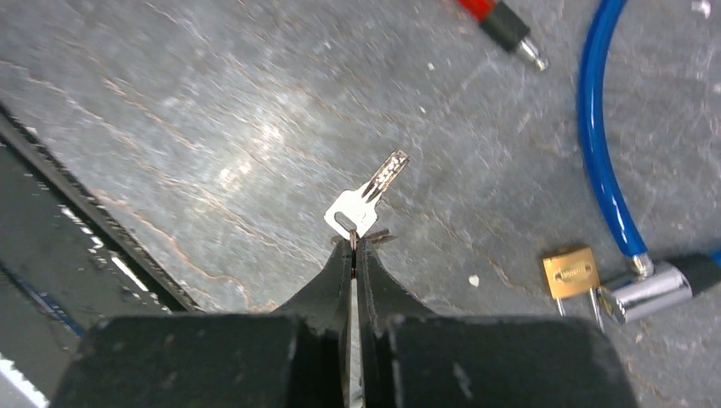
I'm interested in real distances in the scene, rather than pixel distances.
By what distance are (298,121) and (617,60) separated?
193mm

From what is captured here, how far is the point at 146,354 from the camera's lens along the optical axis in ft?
0.10

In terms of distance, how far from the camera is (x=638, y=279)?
0.21 m

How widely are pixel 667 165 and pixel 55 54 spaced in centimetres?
38.9

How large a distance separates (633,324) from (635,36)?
0.18 m

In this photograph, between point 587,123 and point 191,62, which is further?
point 191,62

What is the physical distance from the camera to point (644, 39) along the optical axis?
211mm

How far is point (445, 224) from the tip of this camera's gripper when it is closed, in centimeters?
10.0

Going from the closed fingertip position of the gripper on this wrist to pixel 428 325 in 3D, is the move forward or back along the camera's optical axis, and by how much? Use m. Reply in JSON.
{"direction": "back", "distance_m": 0.116}

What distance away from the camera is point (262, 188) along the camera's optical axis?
23.7 cm

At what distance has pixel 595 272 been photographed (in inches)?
8.60

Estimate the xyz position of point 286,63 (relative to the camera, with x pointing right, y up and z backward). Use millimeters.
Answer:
(-44, 88, -226)

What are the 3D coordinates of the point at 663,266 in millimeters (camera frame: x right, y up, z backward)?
(178, -36, -212)

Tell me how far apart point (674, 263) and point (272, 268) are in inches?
9.56

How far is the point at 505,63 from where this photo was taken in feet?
0.71

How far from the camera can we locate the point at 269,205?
9.37 inches

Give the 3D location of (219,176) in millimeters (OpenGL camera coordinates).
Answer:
(-90, 19, -238)

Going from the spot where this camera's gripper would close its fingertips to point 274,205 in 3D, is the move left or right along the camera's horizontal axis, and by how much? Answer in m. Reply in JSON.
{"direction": "left", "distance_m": 0.053}

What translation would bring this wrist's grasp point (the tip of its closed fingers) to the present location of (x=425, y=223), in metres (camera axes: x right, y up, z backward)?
(0.043, 0.005, -0.083)

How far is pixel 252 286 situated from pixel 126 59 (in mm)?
167

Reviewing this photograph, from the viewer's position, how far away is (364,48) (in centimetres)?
22.2

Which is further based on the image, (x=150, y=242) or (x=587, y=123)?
(x=150, y=242)

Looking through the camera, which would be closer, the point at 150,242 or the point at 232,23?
the point at 232,23

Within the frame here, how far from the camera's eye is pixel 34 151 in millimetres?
244

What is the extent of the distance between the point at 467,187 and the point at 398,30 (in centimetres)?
10.4
